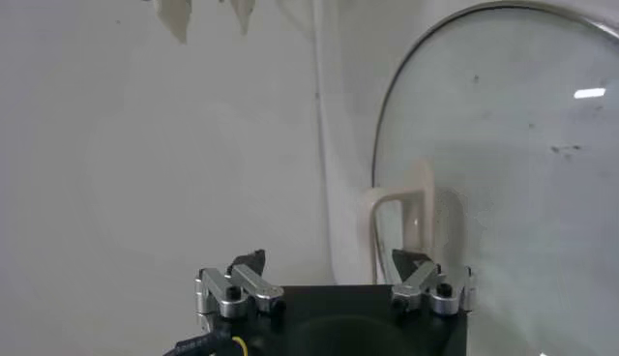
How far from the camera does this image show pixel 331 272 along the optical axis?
0.66 meters

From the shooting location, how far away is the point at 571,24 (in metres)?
0.14

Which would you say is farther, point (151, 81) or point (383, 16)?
point (151, 81)

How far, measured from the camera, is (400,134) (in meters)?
0.30

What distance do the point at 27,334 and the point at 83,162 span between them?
321 mm

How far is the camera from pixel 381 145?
34.6 centimetres

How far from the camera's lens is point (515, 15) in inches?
6.56

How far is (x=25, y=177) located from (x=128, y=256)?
205 mm

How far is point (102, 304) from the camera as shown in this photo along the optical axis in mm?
575

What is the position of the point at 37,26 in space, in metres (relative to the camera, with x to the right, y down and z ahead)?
(-0.420, -0.241, 0.489)

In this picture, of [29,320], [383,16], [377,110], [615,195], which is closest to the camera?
[615,195]

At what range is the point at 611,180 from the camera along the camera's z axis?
13.3 cm

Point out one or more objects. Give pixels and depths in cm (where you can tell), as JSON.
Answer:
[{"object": "cream-white handle", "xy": [401, 227]}, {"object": "cover", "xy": [513, 173], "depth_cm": 18.0}]

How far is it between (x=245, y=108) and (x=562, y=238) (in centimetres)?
51.0

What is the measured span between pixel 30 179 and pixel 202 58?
1.134ft

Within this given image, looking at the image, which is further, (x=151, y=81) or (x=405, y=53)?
(x=151, y=81)

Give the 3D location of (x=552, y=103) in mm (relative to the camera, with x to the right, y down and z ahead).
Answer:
(118, -38, 153)

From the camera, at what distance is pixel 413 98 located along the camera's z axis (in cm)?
27.1
